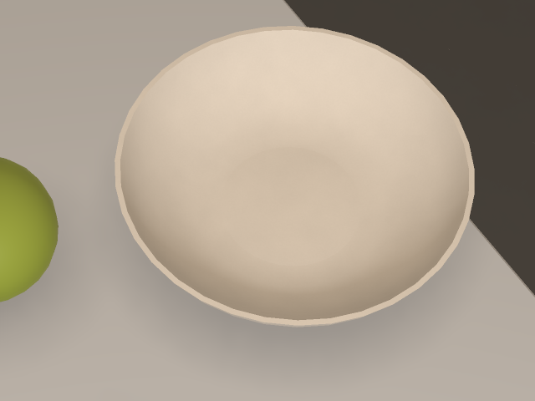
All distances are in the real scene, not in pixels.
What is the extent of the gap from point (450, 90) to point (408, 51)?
0.094 meters

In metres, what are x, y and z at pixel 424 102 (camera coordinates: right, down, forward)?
(0.090, -0.056, 0.740)

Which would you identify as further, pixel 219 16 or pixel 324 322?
pixel 219 16

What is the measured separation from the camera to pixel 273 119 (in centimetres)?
76.5

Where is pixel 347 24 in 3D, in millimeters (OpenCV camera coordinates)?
(122, -269, 1977)

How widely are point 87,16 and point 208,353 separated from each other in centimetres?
24.6

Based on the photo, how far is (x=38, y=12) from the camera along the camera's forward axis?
0.811m

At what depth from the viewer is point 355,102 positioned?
762 millimetres

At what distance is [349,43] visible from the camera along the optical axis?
2.471 ft

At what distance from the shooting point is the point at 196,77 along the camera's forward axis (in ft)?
2.454

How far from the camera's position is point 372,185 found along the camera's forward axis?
746 mm

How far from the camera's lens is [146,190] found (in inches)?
28.14

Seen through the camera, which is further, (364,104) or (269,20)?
(269,20)

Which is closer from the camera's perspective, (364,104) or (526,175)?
(364,104)

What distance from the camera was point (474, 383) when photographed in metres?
0.686

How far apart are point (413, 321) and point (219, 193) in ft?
0.435

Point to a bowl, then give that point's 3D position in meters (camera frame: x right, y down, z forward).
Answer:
(294, 175), at (0.016, -0.014, 0.748)

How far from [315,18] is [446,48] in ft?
0.673
